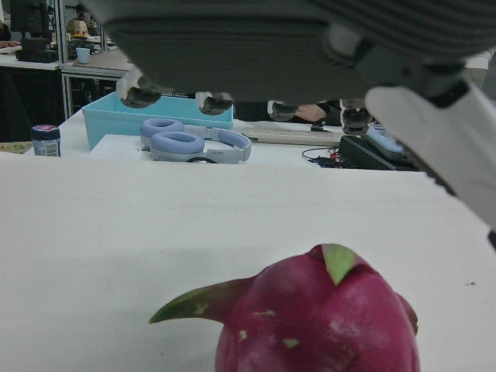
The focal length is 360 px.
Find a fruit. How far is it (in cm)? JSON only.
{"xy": [310, 318], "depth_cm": 14.7}
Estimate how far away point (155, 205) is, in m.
0.435
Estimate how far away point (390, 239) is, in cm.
41.9
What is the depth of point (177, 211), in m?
0.429
